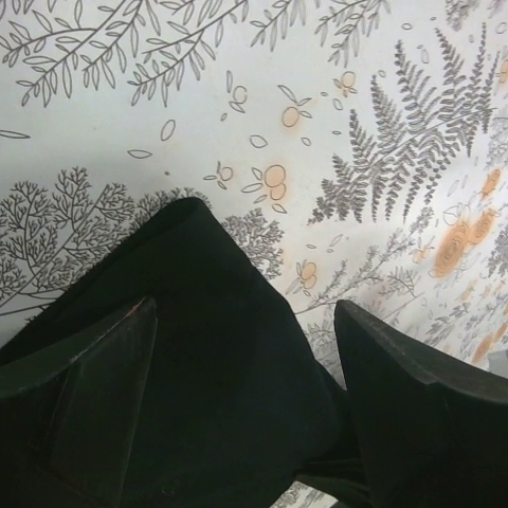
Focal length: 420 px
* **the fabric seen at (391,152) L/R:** right
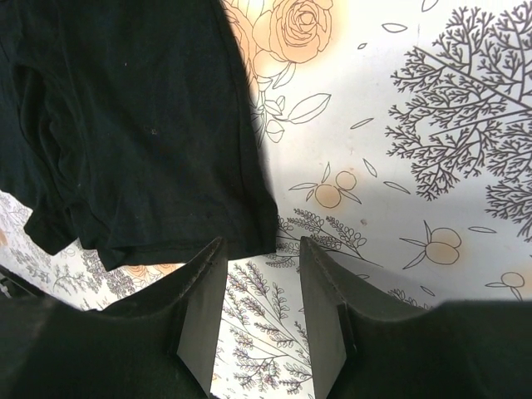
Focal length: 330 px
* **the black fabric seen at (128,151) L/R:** left
